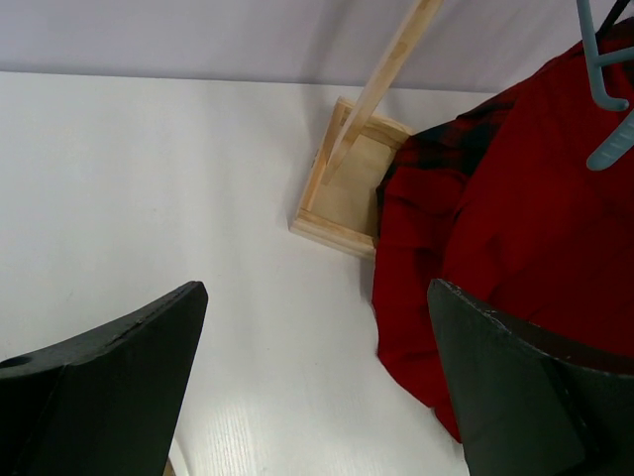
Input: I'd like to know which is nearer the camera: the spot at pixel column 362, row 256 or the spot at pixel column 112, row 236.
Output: the spot at pixel column 112, row 236
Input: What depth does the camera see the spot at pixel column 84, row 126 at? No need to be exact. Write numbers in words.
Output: five hundred twenty-nine millimetres
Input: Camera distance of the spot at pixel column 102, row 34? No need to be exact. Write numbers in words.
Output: five hundred ten millimetres
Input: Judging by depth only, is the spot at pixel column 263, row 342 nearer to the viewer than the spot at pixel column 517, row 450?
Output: nope
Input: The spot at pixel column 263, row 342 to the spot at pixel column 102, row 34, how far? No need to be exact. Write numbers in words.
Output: four hundred sixty-one millimetres
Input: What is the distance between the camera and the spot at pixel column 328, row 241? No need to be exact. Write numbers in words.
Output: five hundred sixty-seven millimetres
